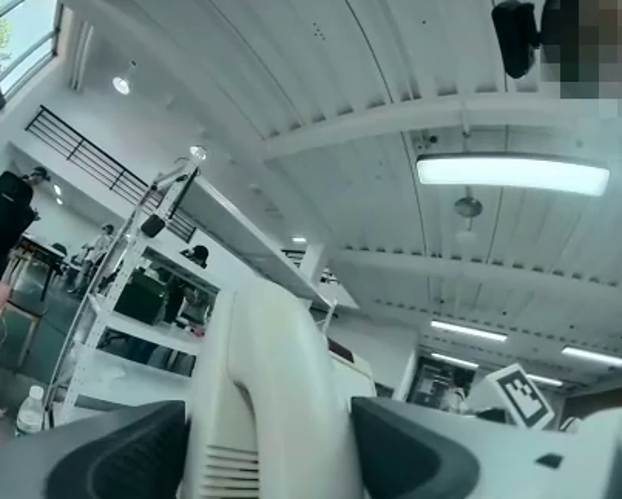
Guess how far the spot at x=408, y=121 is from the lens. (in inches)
56 in.
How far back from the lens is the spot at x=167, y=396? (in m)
1.10 m.
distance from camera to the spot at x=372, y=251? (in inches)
131 in.
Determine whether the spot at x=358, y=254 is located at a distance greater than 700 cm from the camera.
No.
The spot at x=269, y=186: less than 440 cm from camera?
Yes.
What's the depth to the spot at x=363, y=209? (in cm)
265 cm.
